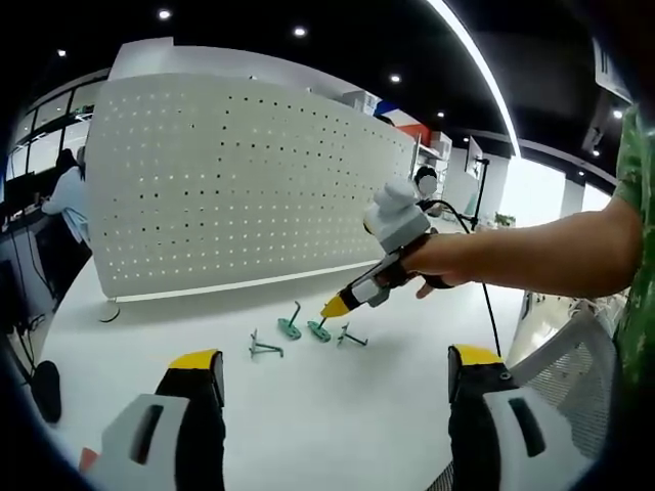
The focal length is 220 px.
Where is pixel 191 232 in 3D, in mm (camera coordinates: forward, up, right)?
(296, 30, -228)

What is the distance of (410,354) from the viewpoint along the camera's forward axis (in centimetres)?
29.0

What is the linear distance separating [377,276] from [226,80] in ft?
1.193

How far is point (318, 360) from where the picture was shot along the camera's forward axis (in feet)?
0.858

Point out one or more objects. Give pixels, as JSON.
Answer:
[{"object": "short green patterned sleeve", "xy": [629, 164]}]

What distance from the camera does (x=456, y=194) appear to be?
15.017ft

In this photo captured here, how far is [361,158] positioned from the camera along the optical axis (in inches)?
17.31

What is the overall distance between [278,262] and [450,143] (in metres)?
5.572

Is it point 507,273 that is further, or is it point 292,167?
point 292,167

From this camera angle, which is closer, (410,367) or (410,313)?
(410,367)

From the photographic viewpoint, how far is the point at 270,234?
38.7cm

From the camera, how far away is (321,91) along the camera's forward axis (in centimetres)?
256.0

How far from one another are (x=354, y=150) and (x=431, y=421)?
486 millimetres

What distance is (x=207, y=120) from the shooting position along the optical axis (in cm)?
24.0

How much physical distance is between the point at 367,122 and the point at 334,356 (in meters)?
0.453

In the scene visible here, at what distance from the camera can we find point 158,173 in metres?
0.226

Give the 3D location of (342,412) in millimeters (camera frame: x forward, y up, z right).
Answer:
(189, -177, 10)

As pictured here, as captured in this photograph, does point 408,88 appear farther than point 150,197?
Yes
